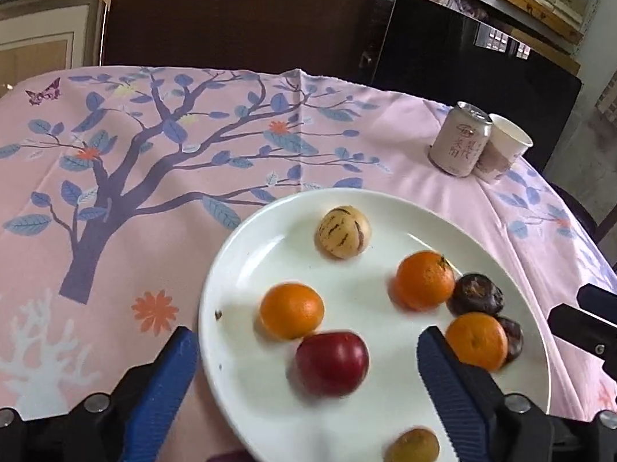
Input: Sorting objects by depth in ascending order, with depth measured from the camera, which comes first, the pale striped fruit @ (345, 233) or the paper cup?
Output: The pale striped fruit
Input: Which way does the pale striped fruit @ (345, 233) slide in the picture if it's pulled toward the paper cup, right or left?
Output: Right
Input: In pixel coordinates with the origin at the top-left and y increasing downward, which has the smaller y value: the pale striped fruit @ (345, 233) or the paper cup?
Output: The paper cup
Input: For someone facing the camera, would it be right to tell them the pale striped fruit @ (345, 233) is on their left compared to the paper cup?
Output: No
